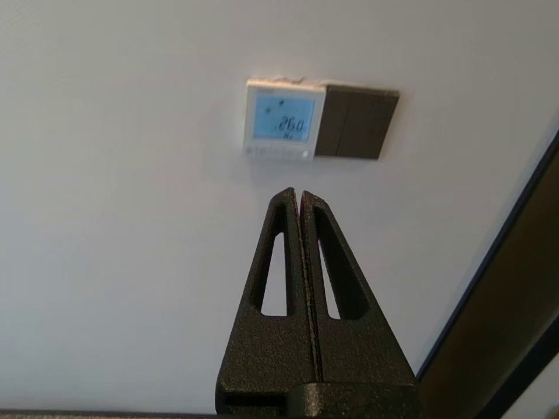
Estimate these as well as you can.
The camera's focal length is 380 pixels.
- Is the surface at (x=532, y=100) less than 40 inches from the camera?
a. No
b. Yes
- b
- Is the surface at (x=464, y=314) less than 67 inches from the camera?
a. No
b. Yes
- b
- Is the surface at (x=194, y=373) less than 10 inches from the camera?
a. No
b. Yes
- a
